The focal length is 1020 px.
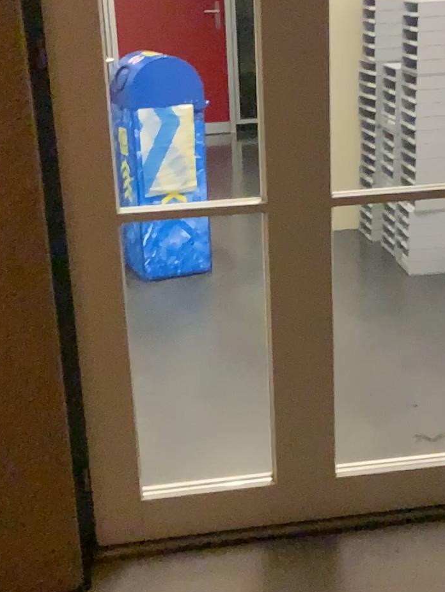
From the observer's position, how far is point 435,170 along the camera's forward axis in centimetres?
470

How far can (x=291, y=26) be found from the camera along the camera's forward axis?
236cm

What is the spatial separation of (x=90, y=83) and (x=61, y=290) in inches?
19.8

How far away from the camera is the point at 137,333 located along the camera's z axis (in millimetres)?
4139

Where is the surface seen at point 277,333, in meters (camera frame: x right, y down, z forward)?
(0.14, 0.09, 2.60)

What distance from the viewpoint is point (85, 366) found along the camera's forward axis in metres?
2.64

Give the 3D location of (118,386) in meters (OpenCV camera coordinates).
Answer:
(-0.27, 0.23, 2.67)

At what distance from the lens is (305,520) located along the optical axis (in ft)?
9.12

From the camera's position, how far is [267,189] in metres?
2.48

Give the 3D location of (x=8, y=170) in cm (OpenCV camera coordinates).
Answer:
(-47, -28, 226)

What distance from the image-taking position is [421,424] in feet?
9.91

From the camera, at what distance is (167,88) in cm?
494

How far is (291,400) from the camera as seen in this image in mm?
2683
